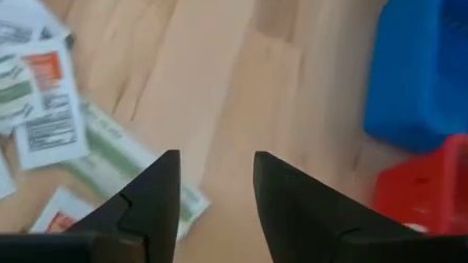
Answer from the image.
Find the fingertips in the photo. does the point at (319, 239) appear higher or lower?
lower

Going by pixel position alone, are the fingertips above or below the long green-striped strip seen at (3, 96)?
below

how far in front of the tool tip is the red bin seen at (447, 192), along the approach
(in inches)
about 0.8 in

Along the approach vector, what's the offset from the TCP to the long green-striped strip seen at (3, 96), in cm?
about 6.2 cm

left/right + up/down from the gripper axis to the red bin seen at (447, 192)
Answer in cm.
right: 9.7 cm and down: 2.6 cm

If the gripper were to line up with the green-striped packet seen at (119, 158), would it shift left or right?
left

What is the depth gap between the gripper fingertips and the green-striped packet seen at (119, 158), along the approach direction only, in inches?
about 2.2 in

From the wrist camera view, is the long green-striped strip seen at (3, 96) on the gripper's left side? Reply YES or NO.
YES

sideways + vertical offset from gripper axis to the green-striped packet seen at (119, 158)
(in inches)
left: 1.8 in and down: 1.2 in

